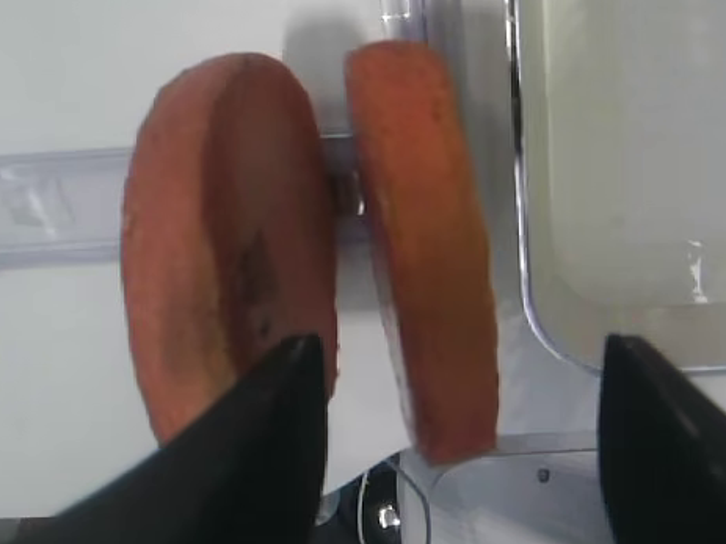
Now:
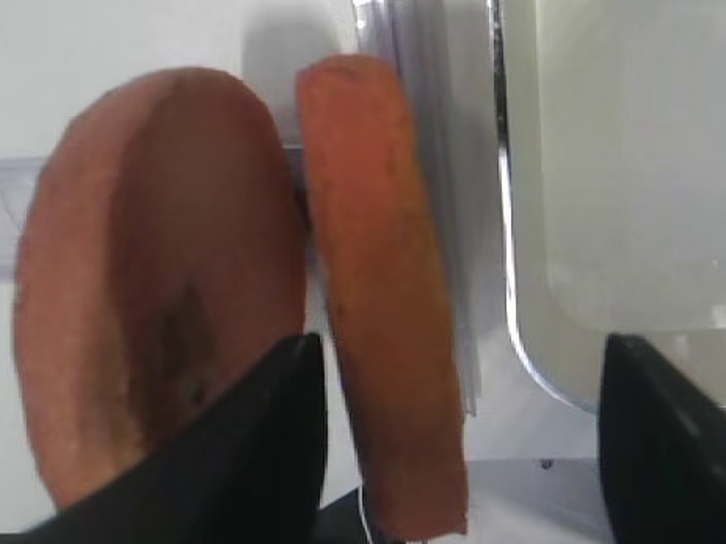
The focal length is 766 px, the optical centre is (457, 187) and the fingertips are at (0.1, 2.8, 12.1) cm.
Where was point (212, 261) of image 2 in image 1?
[273, 218]
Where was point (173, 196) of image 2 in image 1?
[245, 155]
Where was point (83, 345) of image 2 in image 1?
[182, 266]
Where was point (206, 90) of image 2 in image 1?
[266, 71]
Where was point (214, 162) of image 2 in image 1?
[272, 133]
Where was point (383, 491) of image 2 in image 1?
[424, 419]
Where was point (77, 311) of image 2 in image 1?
[178, 237]
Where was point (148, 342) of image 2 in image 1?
[231, 270]
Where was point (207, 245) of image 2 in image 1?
[269, 203]
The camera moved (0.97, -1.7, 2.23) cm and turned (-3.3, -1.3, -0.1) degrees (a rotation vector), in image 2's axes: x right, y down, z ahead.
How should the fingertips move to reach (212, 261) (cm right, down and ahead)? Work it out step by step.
Same point in image 1: (273, 218)
Lens distortion: small
Without the rotation = (273, 218) rotated by (3.3, 1.3, 0.1) degrees = (291, 174)
Shift in y = 174 - 261 = -87 px
Pixels from centre = 174 - 187 = -13 px
Depth = (focal length * move down - pixels from centre * move ahead) / shift = (766 * (-1.7) - (-13) * 2.23) / (-87) = (-1302.2 - (-28.99)) / (-87) = -1273.21 / (-87) = 14.6 cm
Right of the camera = (x - centre x) * depth / focal length = (212 - 457) * 14.6 / 766 = -4.7 cm
Down from the camera = (y - centre y) * depth / focal length = (261 - 187) * 14.6 / 766 = 1.4 cm
Offset = (right, down, depth) - fingertips = (-4.7, 1.4, 14.6) - (0.1, 2.8, 12.1) = (-4.8, -1.4, 2.5) cm
If I closed now, would that point be between the fingertips? no
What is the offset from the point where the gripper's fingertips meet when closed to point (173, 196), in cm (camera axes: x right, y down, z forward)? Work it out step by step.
Same point in image 1: (245, 155)
Lens distortion: small
Without the rotation = (245, 155) rotated by (3.3, 1.3, 0.1) degrees = (263, 111)
Shift in x = 263 - 173 = 90 px
Pixels from centre = 263 - 457 = -194 px
Depth = (focal length * move right - pixels from centre * move ahead) / shift = (766 * 0.97 - (-194) * 2.23) / 90 = (743.02 - (-432.62)) / 90 = 1175.64 / 90 = 13.1 cm
Right of the camera = (x - centre x) * depth / focal length = (173 - 457) * 13.1 / 766 = -4.9 cm
Down from the camera = (y - centre y) * depth / focal length = (196 - 187) * 13.1 / 766 = 0.2 cm
Offset = (right, down, depth) - fingertips = (-4.9, 0.2, 13.1) - (0.1, 2.8, 12.1) = (-5.0, -2.6, 1.0) cm
If I closed now, would that point be between the fingertips? no
